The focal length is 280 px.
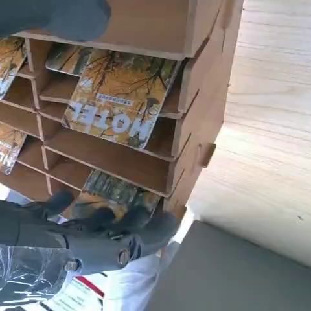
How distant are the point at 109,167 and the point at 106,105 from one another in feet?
0.148

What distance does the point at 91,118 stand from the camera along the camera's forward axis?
14.9 cm

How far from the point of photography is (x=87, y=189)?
19.3 centimetres

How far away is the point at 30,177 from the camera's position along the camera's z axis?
22.7 cm

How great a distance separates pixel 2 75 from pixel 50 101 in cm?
3.4

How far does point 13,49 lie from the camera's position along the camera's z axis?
17.4 cm

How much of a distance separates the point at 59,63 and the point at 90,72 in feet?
0.084

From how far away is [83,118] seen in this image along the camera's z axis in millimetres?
150

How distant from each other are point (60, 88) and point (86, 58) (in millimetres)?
27

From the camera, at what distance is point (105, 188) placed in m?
0.191

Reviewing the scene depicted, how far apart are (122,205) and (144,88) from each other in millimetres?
79

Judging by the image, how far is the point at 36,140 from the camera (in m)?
0.220

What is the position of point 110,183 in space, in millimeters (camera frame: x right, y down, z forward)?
(-31, 19, 191)

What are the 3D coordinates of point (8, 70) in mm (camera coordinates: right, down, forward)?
(-95, -55, 169)

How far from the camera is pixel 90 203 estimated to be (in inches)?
7.47

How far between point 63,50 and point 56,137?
0.061 metres

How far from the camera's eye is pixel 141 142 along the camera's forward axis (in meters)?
0.139

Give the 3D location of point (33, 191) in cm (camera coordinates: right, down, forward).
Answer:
(-10.2, 3.0, 22.4)
